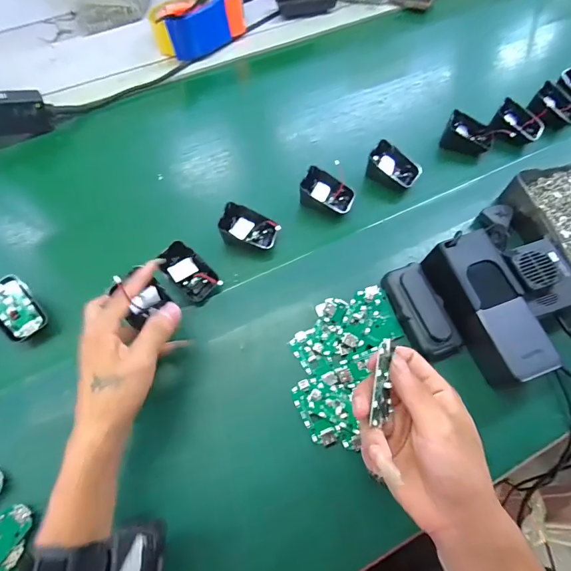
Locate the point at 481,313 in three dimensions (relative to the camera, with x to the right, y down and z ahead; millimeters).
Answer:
(196, 28, 369)

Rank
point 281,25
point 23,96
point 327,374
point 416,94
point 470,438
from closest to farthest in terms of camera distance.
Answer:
point 470,438, point 327,374, point 23,96, point 416,94, point 281,25

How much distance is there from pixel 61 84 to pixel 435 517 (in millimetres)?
770

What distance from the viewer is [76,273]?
0.622 metres

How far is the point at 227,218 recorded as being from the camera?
1.446 ft

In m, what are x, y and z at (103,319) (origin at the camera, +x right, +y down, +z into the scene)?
(-0.159, 0.030, 0.322)

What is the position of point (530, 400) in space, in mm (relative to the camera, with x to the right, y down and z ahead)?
(257, 121, 388)

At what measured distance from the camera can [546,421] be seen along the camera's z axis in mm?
382

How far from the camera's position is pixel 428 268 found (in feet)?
1.416

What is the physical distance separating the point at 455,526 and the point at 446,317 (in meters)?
0.202

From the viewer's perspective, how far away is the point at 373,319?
15.88 inches

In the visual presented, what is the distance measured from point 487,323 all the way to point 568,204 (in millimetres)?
216

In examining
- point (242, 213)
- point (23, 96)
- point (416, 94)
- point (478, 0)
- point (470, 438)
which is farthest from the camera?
point (478, 0)

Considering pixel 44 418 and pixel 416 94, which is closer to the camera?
pixel 44 418

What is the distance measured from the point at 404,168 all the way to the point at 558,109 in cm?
26.7

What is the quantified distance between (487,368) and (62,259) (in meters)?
0.637

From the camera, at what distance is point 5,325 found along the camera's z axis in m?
0.393

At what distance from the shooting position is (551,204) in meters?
0.451

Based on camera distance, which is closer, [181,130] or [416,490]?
[416,490]

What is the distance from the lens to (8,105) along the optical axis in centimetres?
51.4

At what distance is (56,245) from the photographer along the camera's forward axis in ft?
1.971

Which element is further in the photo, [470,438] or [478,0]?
[478,0]

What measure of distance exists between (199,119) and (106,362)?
55.2 cm
